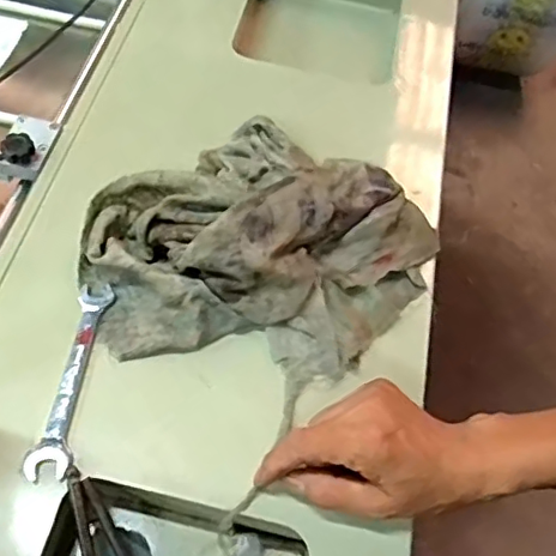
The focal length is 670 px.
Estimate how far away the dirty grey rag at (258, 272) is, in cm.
50.8
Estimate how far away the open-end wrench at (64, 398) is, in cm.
46.4
